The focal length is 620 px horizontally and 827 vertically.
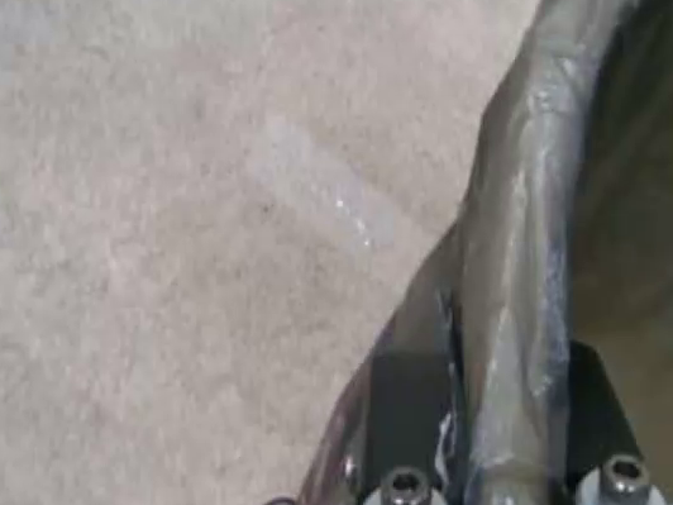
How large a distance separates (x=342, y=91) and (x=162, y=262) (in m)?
0.15

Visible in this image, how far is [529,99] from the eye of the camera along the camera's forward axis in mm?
127

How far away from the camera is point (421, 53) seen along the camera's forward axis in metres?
0.45

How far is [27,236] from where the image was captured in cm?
30.7

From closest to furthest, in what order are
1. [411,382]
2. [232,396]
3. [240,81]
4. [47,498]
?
[411,382], [47,498], [232,396], [240,81]

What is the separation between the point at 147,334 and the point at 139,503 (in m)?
0.06

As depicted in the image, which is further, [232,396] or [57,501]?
[232,396]

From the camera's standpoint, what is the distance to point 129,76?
36.0 cm

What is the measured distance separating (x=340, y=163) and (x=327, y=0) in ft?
0.32

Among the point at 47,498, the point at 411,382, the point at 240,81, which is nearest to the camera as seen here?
the point at 411,382

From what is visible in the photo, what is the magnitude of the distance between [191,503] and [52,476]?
2.28 inches

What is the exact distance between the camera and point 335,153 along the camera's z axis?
389 millimetres

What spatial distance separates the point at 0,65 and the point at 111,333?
0.12m

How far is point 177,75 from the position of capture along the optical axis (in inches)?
14.57

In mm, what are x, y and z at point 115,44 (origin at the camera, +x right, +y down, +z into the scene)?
(-120, -85, 366)

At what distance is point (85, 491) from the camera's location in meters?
0.27

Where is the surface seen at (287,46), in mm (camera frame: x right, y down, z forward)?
(-29, -96, 406)

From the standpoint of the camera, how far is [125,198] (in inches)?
13.00

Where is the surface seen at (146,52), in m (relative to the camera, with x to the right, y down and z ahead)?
(-0.105, -0.083, 0.370)

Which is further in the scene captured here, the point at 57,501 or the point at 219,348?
the point at 219,348

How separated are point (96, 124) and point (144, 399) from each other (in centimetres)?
11.8

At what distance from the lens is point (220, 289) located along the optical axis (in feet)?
1.07
